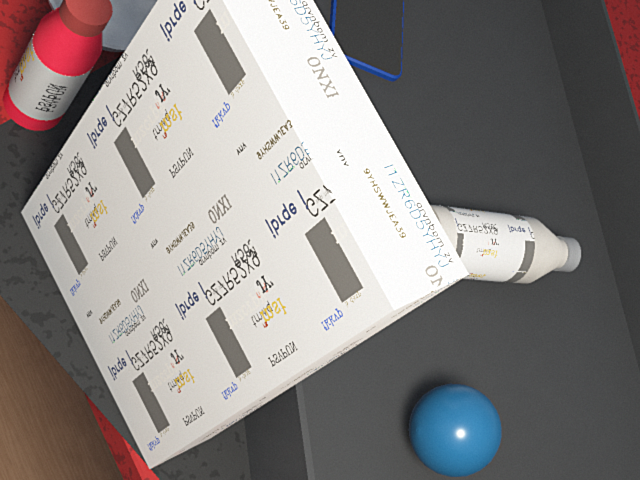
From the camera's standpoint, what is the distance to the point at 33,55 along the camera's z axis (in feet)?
2.243

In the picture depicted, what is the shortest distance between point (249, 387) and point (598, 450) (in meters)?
0.425

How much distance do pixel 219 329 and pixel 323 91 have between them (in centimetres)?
15.1

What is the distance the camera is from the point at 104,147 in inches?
23.73

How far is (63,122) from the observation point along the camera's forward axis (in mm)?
756

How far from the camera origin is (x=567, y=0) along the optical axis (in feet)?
3.493

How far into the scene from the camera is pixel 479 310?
0.878m

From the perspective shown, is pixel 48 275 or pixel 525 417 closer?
pixel 48 275

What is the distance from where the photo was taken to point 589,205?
100.3cm

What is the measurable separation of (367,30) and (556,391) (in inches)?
13.81

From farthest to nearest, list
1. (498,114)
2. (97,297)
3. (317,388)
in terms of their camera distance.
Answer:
1. (498,114)
2. (317,388)
3. (97,297)

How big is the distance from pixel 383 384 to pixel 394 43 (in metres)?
0.321

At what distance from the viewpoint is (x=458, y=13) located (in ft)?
3.359

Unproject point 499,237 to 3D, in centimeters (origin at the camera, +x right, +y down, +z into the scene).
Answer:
(14.2, -0.2, 84.4)

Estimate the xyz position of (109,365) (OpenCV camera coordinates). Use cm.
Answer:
(-13.4, 8.0, 68.0)

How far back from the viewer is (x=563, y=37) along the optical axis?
1065mm

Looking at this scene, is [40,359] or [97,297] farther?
[40,359]
